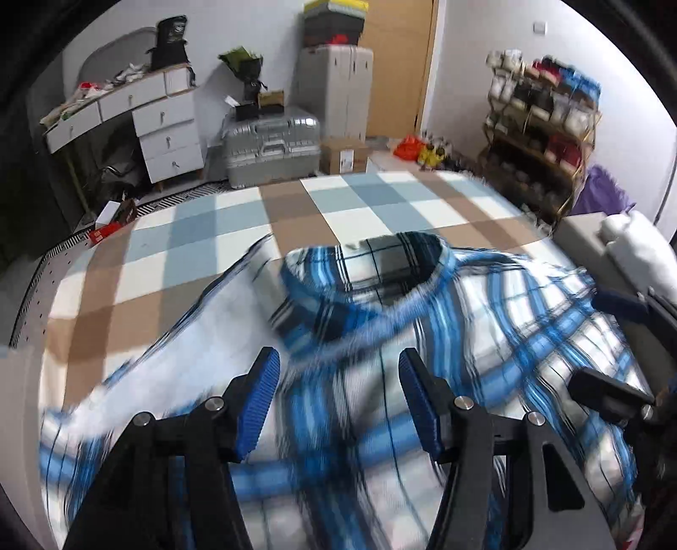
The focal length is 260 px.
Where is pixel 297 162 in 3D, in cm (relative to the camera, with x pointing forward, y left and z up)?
(107.6, 18.5, 57.5)

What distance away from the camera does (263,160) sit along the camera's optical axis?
1.000 m

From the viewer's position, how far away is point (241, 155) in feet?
3.089

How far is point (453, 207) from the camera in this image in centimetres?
30.7

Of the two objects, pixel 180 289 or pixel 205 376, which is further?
pixel 180 289

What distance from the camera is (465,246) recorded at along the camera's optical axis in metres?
0.251

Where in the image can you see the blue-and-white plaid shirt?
[444,339]

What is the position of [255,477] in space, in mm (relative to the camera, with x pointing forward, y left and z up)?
(104, 43, -99)

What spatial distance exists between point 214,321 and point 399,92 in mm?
2057

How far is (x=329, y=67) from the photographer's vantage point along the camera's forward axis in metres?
0.919

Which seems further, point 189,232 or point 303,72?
point 303,72

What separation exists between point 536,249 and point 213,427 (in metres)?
0.379

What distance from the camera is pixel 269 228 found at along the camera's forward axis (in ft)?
0.783

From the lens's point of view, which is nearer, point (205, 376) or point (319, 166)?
point (205, 376)

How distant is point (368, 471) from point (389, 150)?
6.216 feet

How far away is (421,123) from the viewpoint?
5.649ft

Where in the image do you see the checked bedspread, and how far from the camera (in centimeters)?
(237, 237), 22.7 centimeters

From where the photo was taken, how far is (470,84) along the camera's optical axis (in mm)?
1182

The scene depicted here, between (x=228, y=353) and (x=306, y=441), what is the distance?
74mm
